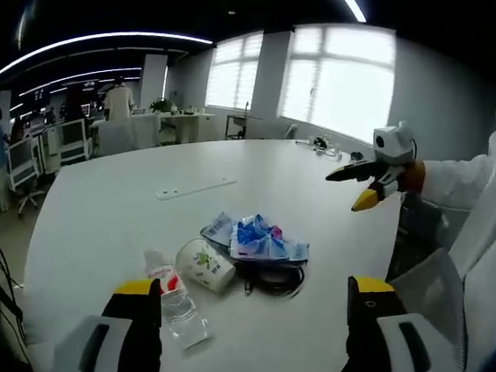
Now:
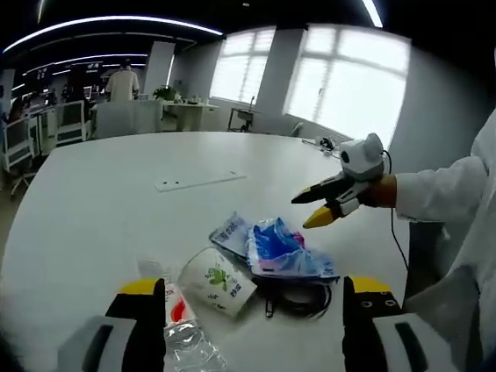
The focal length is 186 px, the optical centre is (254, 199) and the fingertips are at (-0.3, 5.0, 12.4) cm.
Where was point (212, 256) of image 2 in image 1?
[200, 244]
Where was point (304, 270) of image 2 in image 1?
[273, 254]
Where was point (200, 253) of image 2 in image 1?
[190, 243]
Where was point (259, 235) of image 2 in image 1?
[241, 230]
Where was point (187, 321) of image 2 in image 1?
[179, 291]
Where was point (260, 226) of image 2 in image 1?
[243, 223]
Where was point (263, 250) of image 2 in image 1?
[243, 241]
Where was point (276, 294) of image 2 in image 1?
[254, 275]
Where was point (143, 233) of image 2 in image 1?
[147, 233]
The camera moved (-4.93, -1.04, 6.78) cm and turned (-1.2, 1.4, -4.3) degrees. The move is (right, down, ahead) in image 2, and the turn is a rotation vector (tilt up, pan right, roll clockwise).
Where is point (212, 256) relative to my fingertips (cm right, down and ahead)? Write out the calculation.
Same point in image 1: (200, 244)
Lens distortion: too large to triangulate
Depth by eye ≈ 21.8 cm
Right of the camera ≈ -5.2 cm
Down from the camera ≈ 7.1 cm
Offset = (right, down, depth) − fingertips = (-5.2, 7.1, 21.8) − (-0.3, 5.0, 12.4) = (-4.9, 2.1, 9.4) cm
Between the fingers? no
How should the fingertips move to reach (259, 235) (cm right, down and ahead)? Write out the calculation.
Same point in image 1: (241, 230)
Lens distortion: small
With the camera's turn undone = (241, 230) rotated by (1.2, -1.4, 4.3) degrees = (234, 225)
Parallax in x = 234 − 259 = -25 px
Pixels from centre = 234 − 254 = -20 px
Depth = (focal length × move right − pixels from centre × move ahead) / parallax = (186 × (-4.93) − (-20) × 6.78) / (-25) = (-916.98 − (-135.6)) / (-25) = -781.38 / (-25) = 31.3 cm
Right of the camera ≈ 0.8 cm
Down from the camera ≈ 6.2 cm
Offset = (right, down, depth) − fingertips = (0.8, 6.2, 31.3) − (-0.3, 5.0, 12.4) = (1.1, 1.2, 18.9) cm
Between the fingers? no
